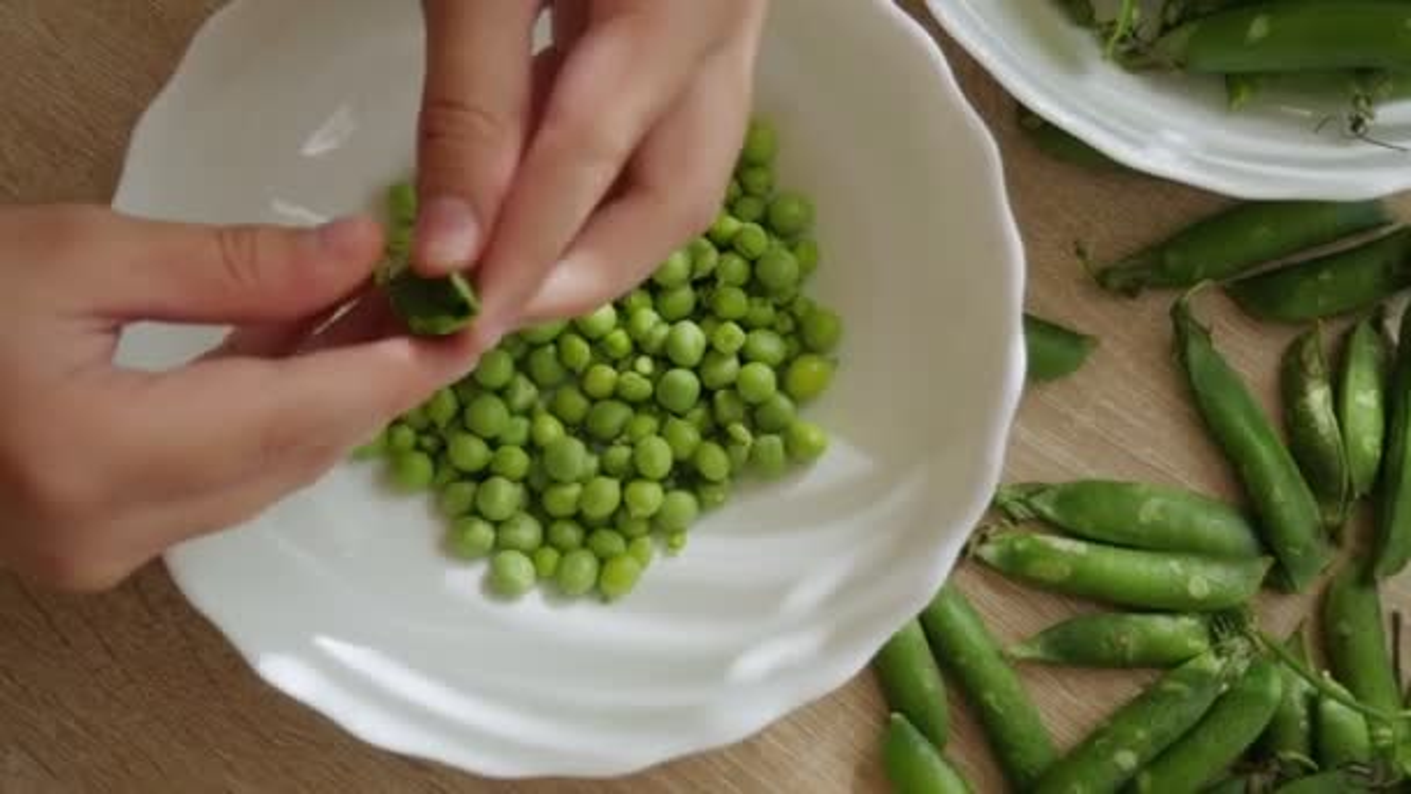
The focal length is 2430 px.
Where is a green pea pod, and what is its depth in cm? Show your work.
Pixel: (1240, 242)
Endpoints: (1098, 279), (1384, 205)
Size in the image = √((1384 - 1098)² + (279 - 205)²) = 295 px
Physical size ≈ 7.8 cm
Distance from the camera = focal length × physical size / size in the image = 2430 × 7.8 / 295 = 64.3 cm
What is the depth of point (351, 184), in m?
0.623
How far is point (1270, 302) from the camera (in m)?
0.645
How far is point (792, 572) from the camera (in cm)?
59.5
